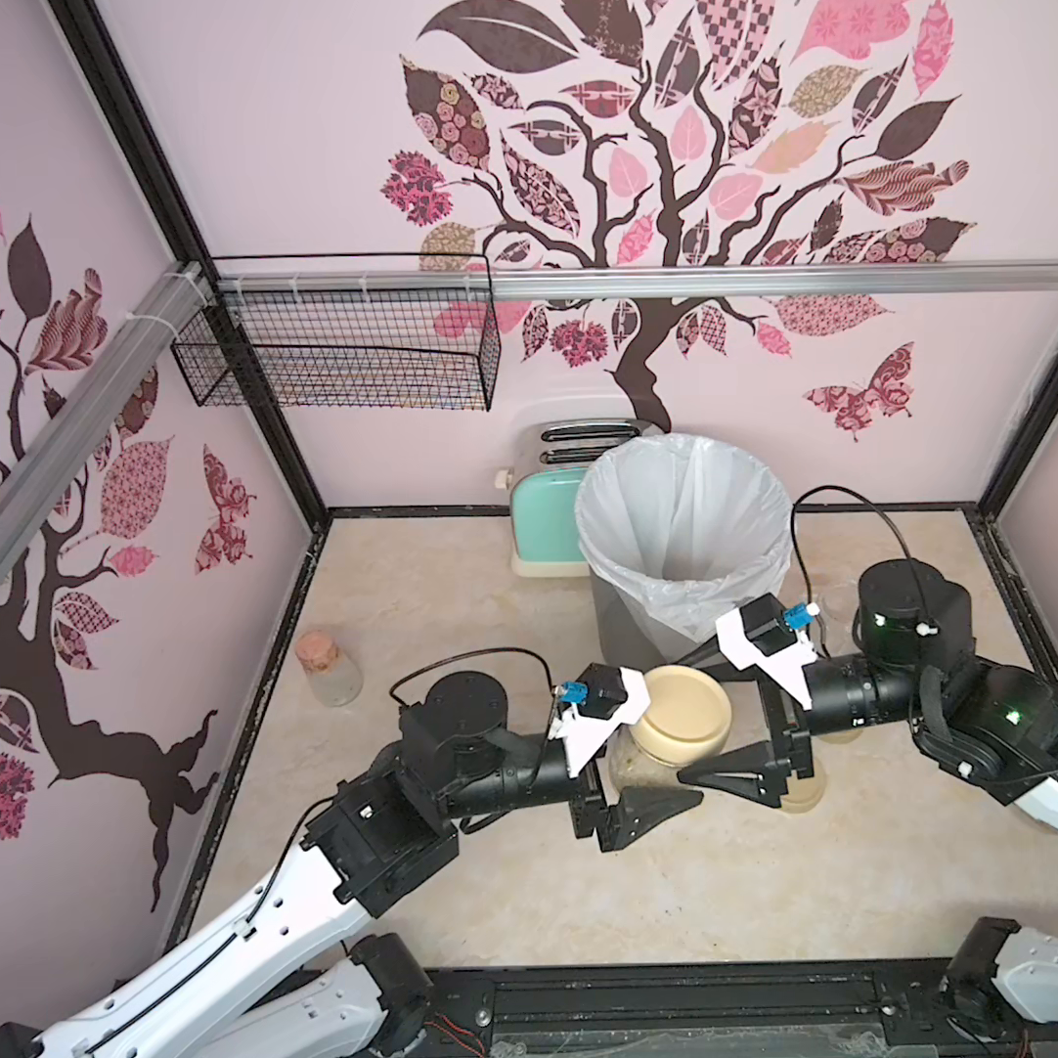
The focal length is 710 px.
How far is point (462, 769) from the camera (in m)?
0.497
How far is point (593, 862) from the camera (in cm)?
86.5
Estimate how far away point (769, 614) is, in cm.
48.3
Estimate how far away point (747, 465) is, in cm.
90.9
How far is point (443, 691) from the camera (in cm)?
50.0
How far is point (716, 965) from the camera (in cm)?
79.0
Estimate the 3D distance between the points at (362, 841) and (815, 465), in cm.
89.6
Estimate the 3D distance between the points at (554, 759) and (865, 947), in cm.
49.9
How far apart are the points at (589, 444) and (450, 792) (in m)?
0.670
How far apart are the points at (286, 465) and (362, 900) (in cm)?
86.9
